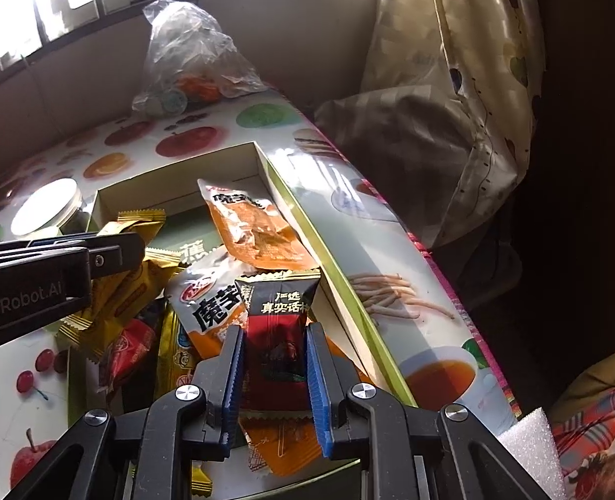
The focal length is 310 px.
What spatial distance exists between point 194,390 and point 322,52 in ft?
2.214

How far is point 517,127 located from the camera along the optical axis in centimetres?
40.5

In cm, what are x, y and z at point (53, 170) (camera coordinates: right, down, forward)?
(-40.4, -13.3, 35.5)

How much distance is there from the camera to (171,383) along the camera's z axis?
122mm

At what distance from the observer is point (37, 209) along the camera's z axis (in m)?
0.168

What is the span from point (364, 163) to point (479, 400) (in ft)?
1.611

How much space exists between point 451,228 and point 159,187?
0.442m

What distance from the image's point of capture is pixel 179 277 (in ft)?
0.529

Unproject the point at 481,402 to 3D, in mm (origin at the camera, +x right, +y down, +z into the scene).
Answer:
(94, 78, 128)

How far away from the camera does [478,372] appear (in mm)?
140

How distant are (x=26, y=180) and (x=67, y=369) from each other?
47.4 cm

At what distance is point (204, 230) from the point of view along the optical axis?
22.3cm

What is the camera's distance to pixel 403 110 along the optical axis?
490 millimetres

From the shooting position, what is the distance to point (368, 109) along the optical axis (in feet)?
1.739

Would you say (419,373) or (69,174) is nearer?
(419,373)

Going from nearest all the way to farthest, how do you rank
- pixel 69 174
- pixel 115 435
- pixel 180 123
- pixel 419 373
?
pixel 115 435 < pixel 419 373 < pixel 69 174 < pixel 180 123

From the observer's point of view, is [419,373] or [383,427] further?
[419,373]

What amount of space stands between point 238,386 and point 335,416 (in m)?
0.033

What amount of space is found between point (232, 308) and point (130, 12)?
2.015 ft

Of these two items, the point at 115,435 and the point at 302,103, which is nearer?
the point at 115,435

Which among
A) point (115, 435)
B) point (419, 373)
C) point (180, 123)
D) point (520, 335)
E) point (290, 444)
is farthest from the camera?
point (520, 335)

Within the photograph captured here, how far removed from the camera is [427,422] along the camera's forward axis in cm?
7.0

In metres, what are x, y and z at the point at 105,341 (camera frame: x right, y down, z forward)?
(-0.093, 0.043, 0.115)
